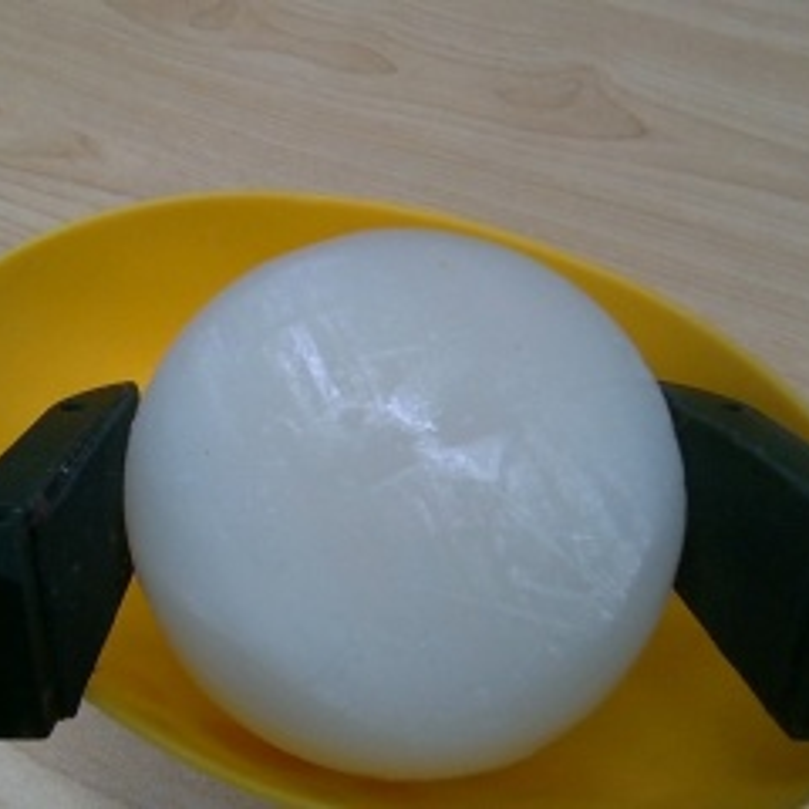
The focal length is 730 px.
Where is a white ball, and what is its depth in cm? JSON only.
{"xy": [406, 466], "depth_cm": 7.1}
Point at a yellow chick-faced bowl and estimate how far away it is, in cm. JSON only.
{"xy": [58, 325], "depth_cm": 11.5}
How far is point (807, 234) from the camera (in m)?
0.164
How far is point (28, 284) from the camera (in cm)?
11.2
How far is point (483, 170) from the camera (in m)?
0.180
